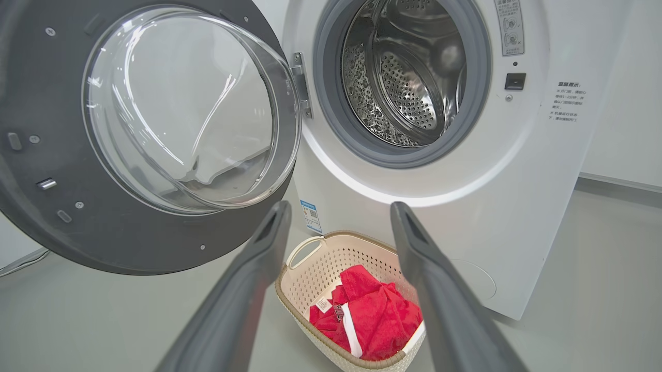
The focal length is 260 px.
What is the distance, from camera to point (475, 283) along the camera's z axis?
1.672 feet

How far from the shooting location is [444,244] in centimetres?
50.7

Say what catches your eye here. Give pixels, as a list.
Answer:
- basket [311,268]
- drum [408,78]
- clothes [370,320]
